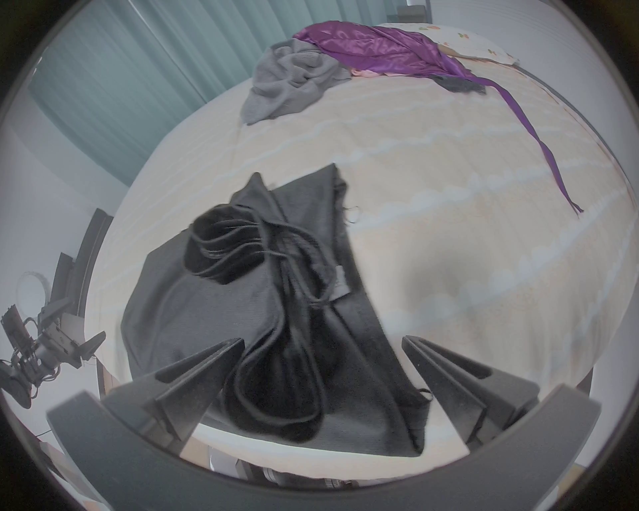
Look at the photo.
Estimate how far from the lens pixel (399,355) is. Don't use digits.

Nine centimetres

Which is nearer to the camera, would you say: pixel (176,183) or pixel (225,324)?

Pixel (225,324)

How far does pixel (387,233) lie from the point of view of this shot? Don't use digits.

Twelve centimetres

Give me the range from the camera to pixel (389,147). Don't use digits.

Fifteen centimetres

